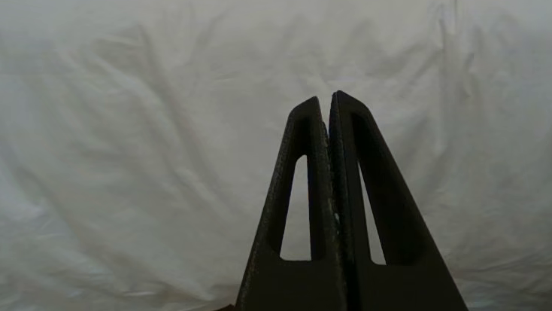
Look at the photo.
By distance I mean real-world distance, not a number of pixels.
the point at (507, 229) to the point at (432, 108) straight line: 16.8 cm
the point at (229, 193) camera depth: 53.1 cm
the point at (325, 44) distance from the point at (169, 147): 19.8 cm
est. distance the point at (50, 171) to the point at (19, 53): 12.9 cm
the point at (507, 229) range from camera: 54.3 cm
